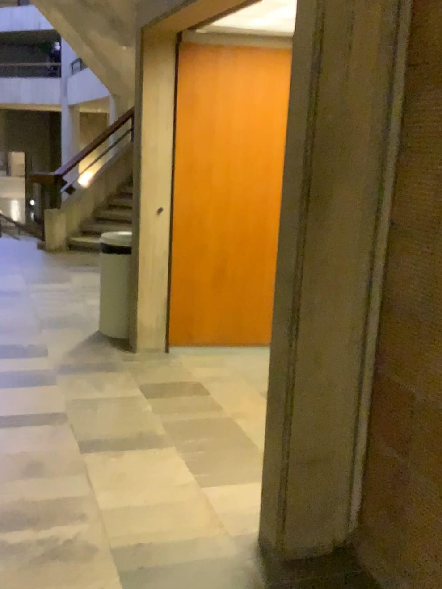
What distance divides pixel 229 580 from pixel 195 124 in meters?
3.00

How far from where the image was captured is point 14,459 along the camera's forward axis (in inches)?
122

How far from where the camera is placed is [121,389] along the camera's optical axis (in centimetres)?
402

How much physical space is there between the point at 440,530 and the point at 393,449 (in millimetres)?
318

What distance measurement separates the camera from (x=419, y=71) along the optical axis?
2.23m

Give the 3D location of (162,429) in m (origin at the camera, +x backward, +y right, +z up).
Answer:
(-3.54, -0.29, -0.67)

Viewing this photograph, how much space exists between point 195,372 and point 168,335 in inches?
20.0

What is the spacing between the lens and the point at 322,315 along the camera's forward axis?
7.85 ft

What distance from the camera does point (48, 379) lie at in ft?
13.4

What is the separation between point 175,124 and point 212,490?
2472 millimetres

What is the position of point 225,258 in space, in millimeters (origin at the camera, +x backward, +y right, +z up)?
(-4819, 31, 241)

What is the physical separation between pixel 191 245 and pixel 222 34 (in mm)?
1342

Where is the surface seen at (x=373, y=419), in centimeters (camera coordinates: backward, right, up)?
(-256, 54, -44)

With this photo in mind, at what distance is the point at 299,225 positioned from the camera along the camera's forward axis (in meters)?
2.31

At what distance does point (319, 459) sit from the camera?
99.3 inches

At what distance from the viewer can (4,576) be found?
2298 millimetres

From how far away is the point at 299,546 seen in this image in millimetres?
2562

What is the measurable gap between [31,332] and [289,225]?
303 centimetres
